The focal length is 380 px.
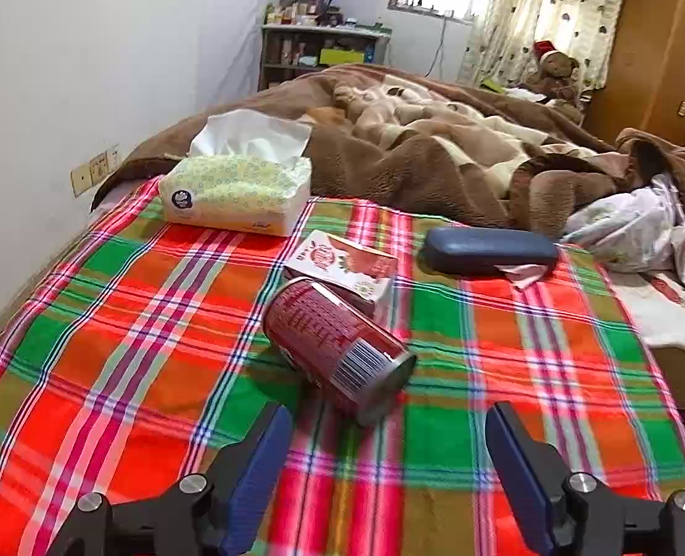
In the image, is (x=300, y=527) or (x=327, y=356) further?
(x=327, y=356)

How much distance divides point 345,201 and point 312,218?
2.02 inches

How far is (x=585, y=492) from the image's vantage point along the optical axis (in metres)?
0.059

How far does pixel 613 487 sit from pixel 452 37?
8.590ft

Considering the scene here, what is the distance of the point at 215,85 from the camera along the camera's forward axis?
164.5cm

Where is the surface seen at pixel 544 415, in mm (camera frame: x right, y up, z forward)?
(133, -90, 214)

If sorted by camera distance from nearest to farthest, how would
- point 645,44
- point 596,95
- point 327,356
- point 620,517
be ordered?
point 620,517, point 327,356, point 645,44, point 596,95

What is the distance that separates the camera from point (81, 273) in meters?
0.281

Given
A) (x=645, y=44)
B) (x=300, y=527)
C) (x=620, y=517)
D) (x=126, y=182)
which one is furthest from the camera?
(x=645, y=44)

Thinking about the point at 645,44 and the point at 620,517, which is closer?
the point at 620,517

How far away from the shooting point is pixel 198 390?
212mm

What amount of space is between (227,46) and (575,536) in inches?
82.28

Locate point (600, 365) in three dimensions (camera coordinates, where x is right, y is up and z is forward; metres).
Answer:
(0.210, -0.070, 0.253)

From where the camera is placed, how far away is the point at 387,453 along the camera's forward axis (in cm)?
19.2

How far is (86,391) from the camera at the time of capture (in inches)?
7.72

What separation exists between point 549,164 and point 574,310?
46.6 centimetres

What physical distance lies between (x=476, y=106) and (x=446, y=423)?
4.324 ft

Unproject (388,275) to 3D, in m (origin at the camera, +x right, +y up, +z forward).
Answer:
(0.032, 0.002, 0.263)

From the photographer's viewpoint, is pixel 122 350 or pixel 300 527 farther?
pixel 122 350

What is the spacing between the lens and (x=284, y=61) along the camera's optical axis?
201.2cm

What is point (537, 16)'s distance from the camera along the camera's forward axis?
70.19 inches

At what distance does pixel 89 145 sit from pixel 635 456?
1448mm

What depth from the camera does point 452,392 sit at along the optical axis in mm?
228
